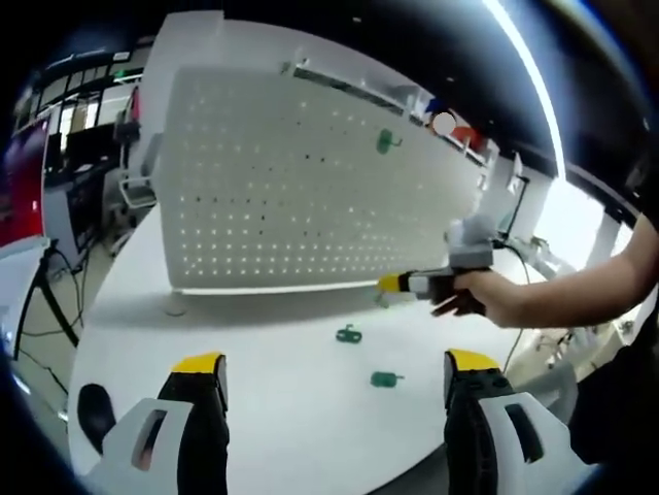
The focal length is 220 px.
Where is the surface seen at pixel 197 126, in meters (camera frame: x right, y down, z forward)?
(-0.181, -0.168, 0.214)

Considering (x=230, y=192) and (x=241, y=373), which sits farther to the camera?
(x=230, y=192)

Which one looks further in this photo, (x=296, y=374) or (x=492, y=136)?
(x=492, y=136)

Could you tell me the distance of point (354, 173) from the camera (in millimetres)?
355

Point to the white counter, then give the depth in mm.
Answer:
[257, 382], 246 mm

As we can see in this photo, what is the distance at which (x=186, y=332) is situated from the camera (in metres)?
0.271

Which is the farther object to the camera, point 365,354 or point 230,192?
point 365,354

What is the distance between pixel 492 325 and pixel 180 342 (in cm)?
72.6

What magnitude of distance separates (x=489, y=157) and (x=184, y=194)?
5409 millimetres

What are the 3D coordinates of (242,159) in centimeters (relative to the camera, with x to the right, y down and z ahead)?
(-12.7, -13.0, 26.9)

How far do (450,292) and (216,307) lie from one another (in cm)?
37.4

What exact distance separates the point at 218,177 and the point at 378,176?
0.884 feet

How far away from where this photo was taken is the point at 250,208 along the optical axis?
314mm

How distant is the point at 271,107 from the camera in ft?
0.803

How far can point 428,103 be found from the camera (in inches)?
100.01

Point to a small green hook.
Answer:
(383,298)

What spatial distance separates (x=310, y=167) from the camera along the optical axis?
1.047 ft

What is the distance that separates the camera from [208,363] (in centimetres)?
8.6

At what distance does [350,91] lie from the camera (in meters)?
2.141
